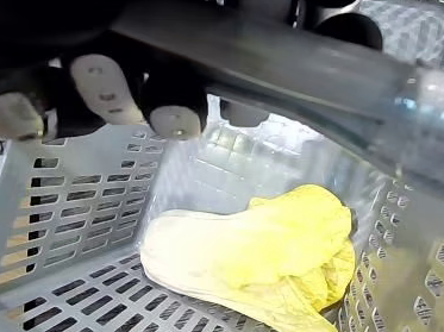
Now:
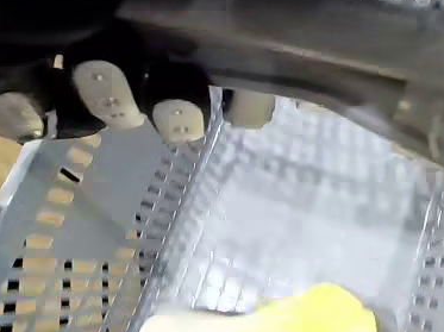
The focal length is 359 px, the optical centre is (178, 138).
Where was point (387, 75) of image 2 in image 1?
on the gripper
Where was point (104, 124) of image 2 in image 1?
on the gripper
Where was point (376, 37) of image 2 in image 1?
moved
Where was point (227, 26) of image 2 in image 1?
moved
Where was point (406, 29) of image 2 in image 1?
moved
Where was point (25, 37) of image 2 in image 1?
on the gripper
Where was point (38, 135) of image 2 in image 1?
on the gripper
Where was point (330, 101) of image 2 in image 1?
on the gripper
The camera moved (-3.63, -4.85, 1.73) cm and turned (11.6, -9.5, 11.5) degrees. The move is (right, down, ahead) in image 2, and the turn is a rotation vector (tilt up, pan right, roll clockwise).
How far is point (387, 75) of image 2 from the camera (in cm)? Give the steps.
In image 1: it moves with the camera, so can't triangulate
Depth by eye ≈ 6.4 cm
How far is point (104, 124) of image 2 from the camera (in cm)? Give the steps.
In image 1: it moves with the camera, so can't triangulate
Depth by eye ≈ 10.5 cm
